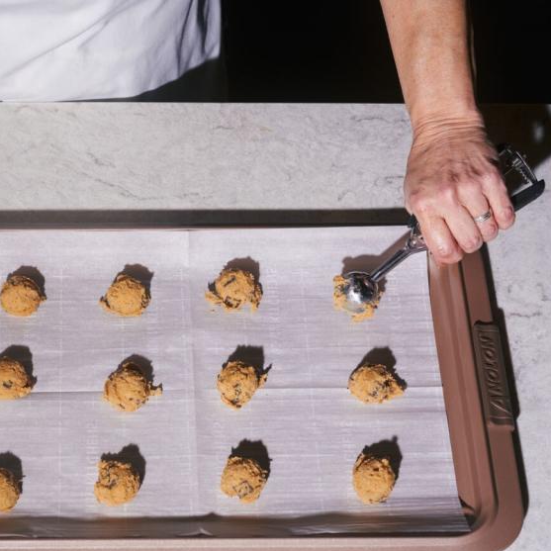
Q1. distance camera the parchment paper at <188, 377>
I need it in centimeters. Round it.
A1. Around 84 cm

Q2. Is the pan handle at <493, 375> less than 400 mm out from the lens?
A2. No

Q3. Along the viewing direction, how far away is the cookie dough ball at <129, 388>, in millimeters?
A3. Around 817 mm

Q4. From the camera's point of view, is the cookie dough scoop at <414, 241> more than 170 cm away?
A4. No

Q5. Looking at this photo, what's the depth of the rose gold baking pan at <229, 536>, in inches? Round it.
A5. Around 31 in

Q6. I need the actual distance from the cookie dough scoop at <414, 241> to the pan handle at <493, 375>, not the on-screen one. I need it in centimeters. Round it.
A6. Around 12 cm

